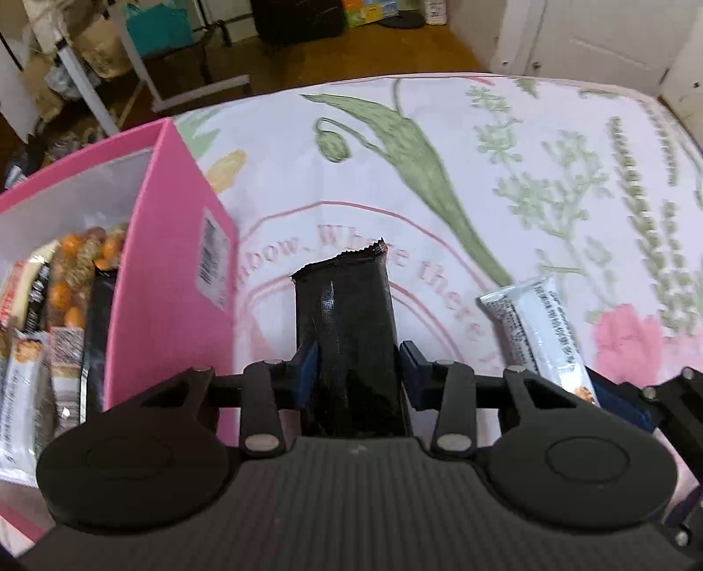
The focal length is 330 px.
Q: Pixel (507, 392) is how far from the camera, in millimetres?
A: About 84mm.
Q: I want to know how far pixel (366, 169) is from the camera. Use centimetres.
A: About 23.3cm from the camera.
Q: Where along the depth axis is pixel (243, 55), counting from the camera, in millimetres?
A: The depth is 1105mm.
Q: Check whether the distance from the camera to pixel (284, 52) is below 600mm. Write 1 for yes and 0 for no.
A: 0
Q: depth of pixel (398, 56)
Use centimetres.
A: That's 103.9cm.
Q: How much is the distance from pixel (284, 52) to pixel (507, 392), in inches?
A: It comes to 54.9in.
